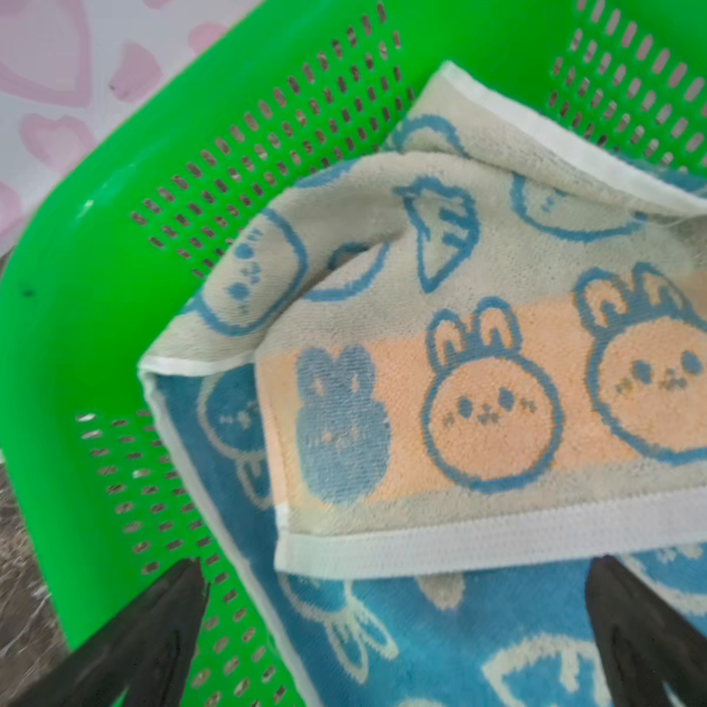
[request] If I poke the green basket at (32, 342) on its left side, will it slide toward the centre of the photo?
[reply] yes
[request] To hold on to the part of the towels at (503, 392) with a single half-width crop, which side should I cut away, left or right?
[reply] left
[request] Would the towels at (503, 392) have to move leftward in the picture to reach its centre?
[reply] yes
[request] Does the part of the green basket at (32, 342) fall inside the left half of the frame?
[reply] yes
